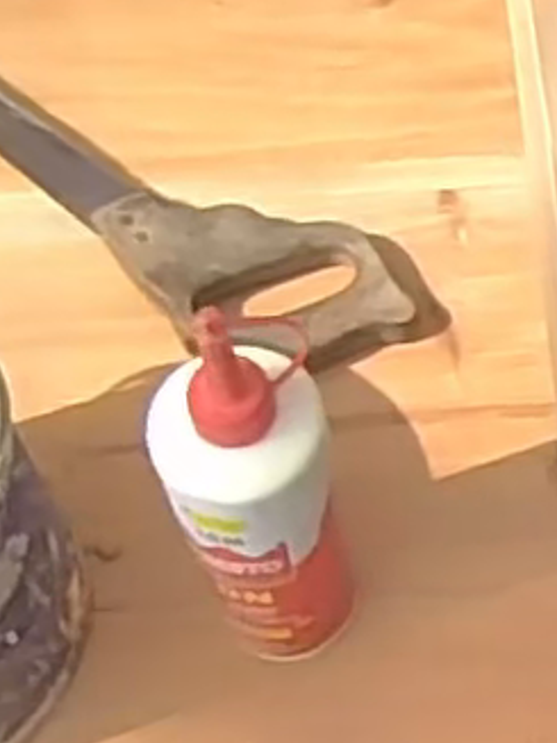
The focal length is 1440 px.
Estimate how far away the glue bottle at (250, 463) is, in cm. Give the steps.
Endpoints: (199, 313), (340, 631)
Physical size: about 14.2 cm
Apparent size = sqrt((340 - 199)^2 + (631 - 313)^2) = 348 px
Depth = focal length * physical size / apparent size = 1440 * 14.2 / 348 = 58.8 cm
